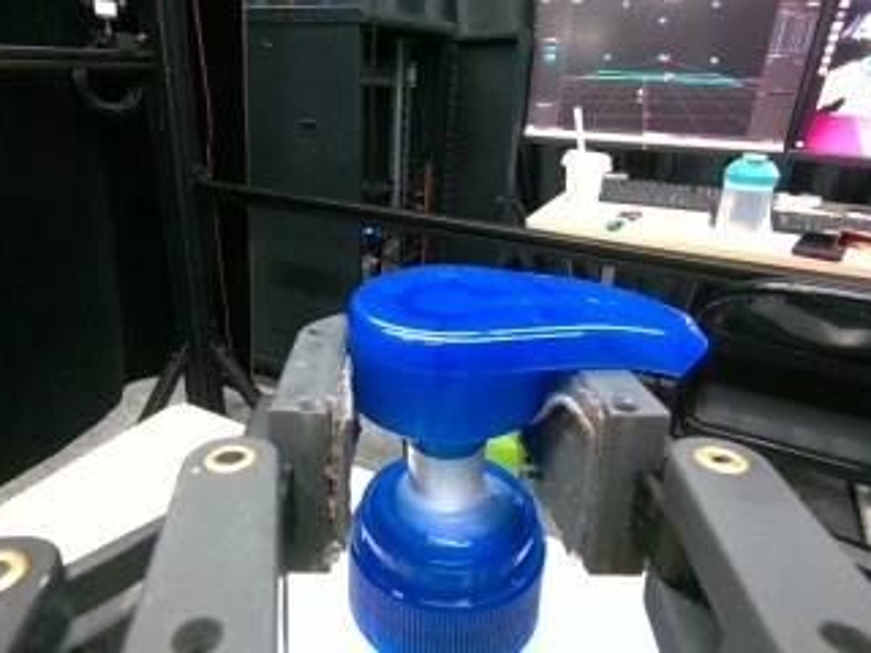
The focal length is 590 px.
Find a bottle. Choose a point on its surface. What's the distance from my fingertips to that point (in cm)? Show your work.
Where the fingertips would meet: pixel (437, 360), depth ≈ 11.2 cm
Bottle: pixel (749, 172), depth ≈ 105.9 cm
Ahead = object depth − fingertip depth = 105.9 − 11.2 = 94.7 cm
Right of the fingertips ≈ 63.8 cm
Down from the fingertips ≈ -28.2 cm
Total distance = √(ahead² + right² + down²) = √(94.7² + 63.8² + (-28.2)²) = 117.6 cm
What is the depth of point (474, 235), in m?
1.149
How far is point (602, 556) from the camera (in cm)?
8.0
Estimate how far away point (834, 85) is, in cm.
125.7
